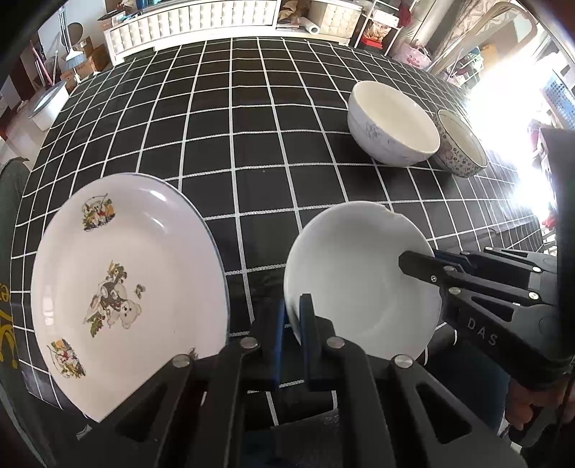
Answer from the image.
- Determine whether the point at <328, 244> or the point at <275, 241> is closer to the camera.
- the point at <328, 244>
- Determine whether the point at <385, 72> or the point at <426, 178> is closer to the camera.
- the point at <426, 178>
- Determine whether the point at <254, 64> or the point at <214, 249> is closer to the camera.
- the point at <214, 249>
- Is the gap between the camera and the point at <387, 125> smaller than 0.1 m? Write 1 for yes and 0 for no.
- 0
